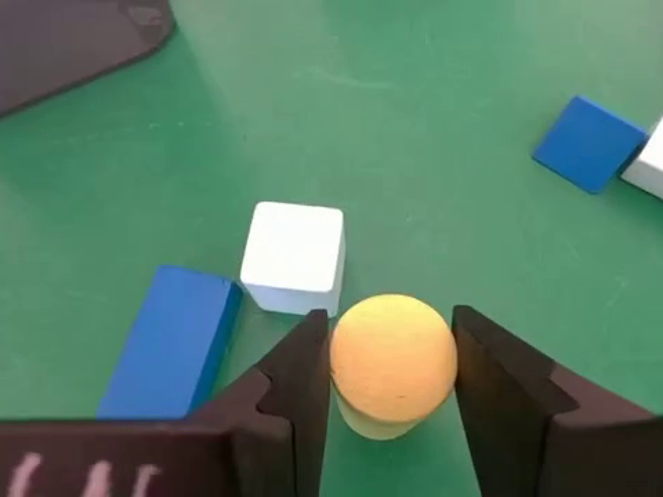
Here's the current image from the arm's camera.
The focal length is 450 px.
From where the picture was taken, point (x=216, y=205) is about 18.2 centimeters away.
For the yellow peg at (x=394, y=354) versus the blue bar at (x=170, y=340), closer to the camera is the yellow peg.
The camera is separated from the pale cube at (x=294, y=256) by 13.9 centimeters.
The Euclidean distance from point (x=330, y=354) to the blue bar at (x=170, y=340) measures 7.6 centimeters.
